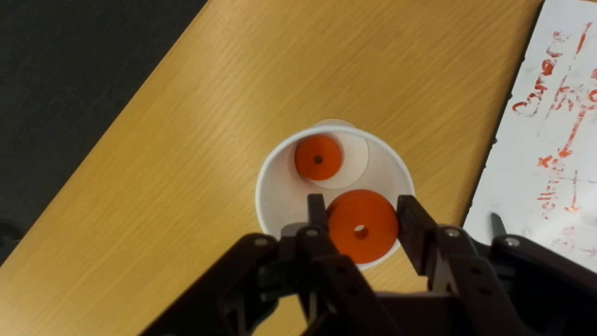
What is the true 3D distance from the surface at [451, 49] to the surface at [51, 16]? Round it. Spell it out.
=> One hundred fifty-six centimetres
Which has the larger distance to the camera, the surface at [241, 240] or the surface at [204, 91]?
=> The surface at [204, 91]
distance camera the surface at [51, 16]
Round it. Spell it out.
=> One hundred twenty-nine centimetres
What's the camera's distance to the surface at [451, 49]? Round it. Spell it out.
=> Twenty-six centimetres
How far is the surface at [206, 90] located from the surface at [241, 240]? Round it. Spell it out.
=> Twenty centimetres
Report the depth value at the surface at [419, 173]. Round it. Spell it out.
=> Twenty-nine centimetres
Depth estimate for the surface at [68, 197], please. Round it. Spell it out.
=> Thirty-three centimetres
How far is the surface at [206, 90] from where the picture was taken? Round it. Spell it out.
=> Twenty-nine centimetres
